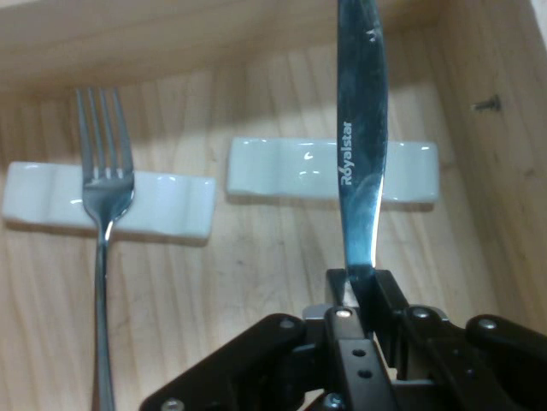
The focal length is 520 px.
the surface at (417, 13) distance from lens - 303 mm
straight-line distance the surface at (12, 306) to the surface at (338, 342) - 240 mm
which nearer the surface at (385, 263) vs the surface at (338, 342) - the surface at (338, 342)
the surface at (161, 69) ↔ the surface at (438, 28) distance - 168 mm
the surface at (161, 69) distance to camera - 306 mm
